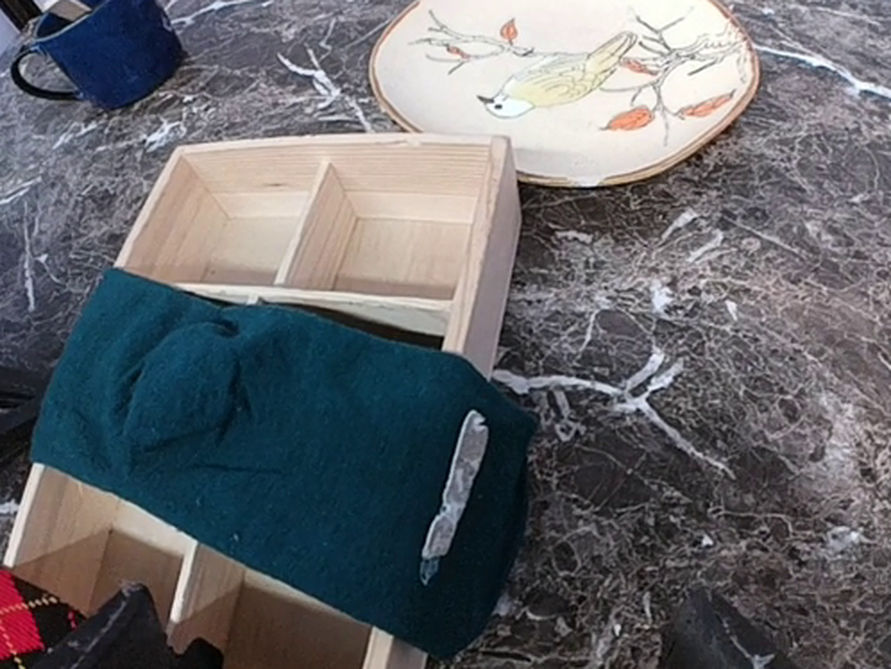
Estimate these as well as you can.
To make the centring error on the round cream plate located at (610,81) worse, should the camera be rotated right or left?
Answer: left
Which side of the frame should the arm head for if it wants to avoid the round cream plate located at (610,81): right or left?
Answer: left
